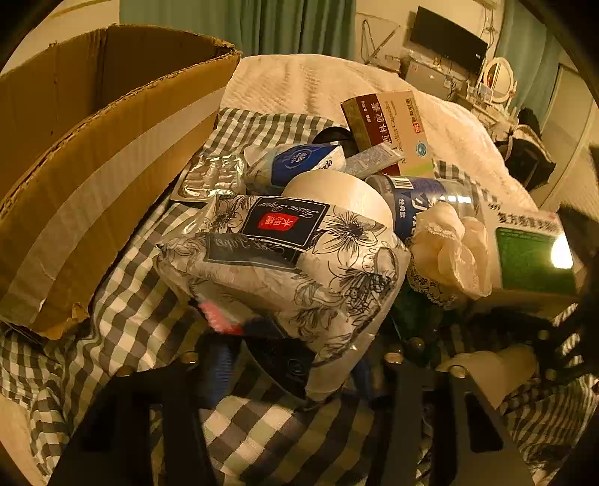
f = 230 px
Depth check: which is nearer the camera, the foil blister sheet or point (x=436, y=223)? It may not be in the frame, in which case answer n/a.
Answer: point (x=436, y=223)
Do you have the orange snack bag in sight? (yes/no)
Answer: no
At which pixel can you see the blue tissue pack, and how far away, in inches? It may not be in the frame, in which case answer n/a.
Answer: (x=299, y=160), 6.1 inches
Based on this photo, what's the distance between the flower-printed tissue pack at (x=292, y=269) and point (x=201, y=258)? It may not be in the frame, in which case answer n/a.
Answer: ~1.3 inches
